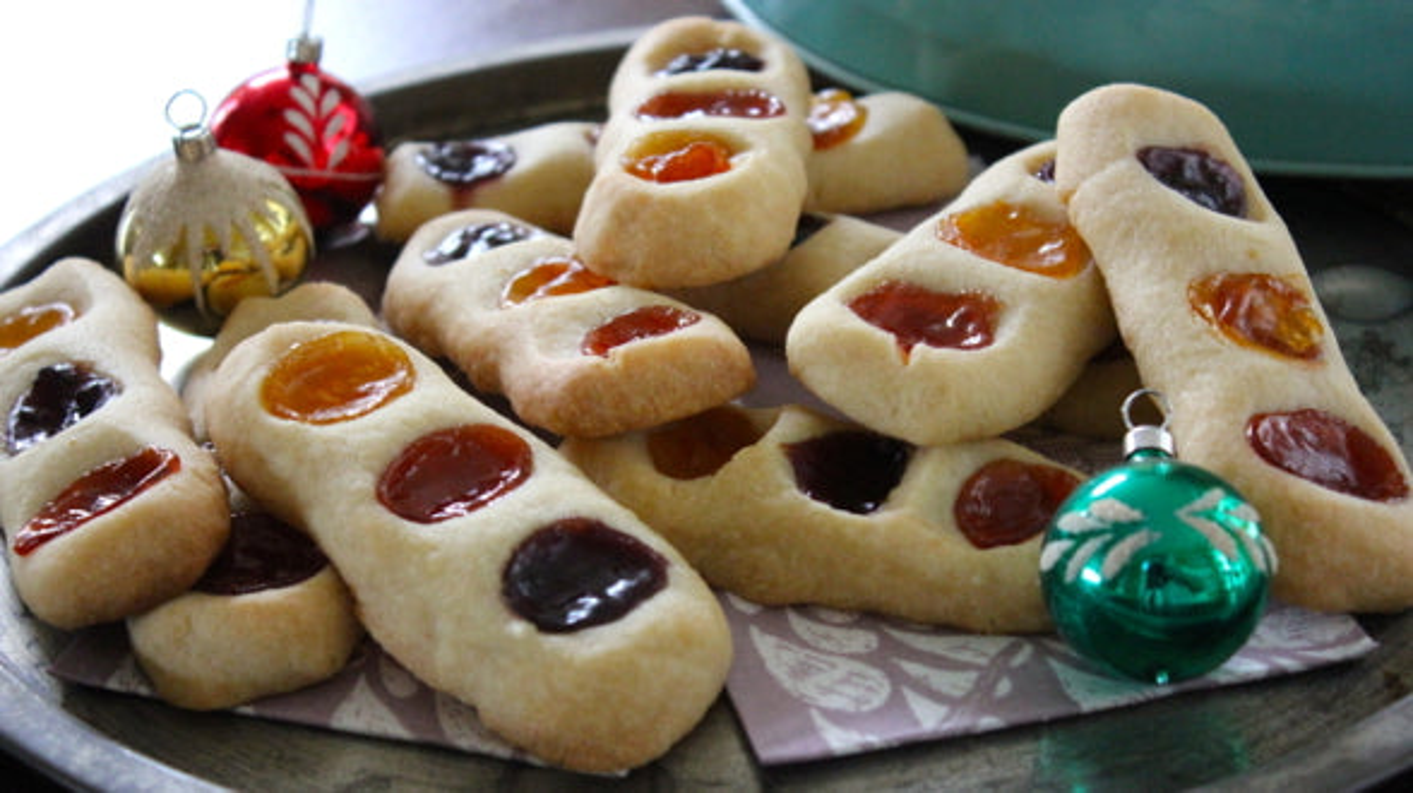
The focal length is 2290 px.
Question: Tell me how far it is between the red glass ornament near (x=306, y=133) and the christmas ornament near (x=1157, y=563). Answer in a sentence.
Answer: In the real scene, the red glass ornament near (x=306, y=133) and the christmas ornament near (x=1157, y=563) are separated by 21.2 cm, point to point.

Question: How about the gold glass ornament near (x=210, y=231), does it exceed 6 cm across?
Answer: no

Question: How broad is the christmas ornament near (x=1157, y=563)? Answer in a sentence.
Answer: The estimated width of the christmas ornament near (x=1157, y=563) is 3.5 cm.

